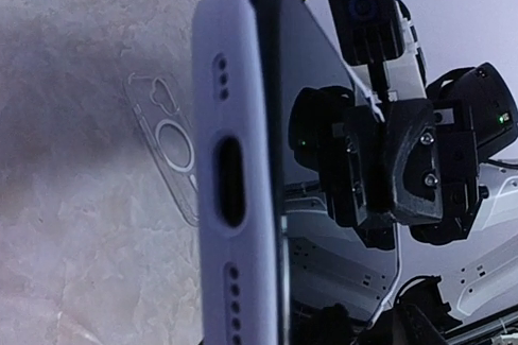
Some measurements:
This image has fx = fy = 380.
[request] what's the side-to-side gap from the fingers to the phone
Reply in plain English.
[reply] Estimate: 0.9 cm to the left.
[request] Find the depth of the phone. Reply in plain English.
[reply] The phone sits about 5.0 cm away.
